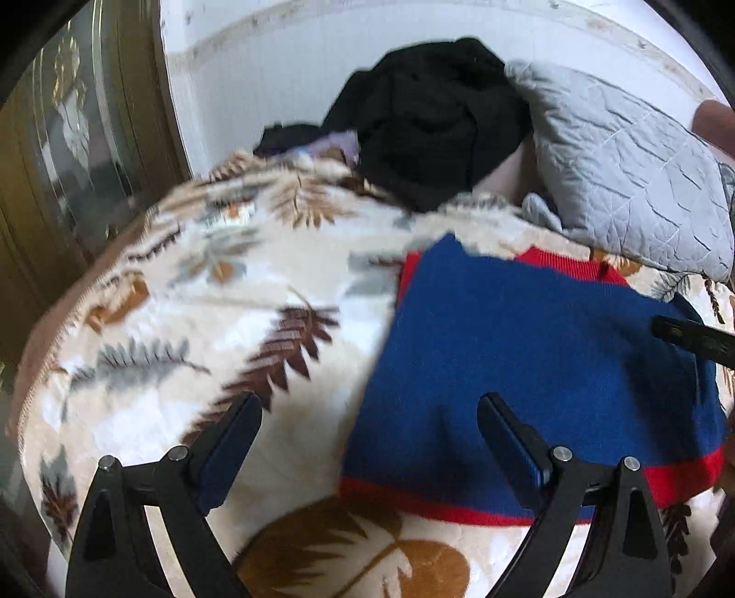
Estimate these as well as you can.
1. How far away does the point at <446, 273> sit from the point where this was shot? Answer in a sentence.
From where the picture was taken, the point at <446, 273> is about 23.4 centimeters away.
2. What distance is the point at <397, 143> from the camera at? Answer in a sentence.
As far as I can tell, the point at <397, 143> is 40.4 centimeters from the camera.
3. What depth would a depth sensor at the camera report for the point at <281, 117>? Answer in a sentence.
From the lens, the point at <281, 117> is about 73.3 centimeters away.
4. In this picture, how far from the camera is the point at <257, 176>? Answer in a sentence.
From where the picture was taken, the point at <257, 176> is about 49.6 centimeters away.
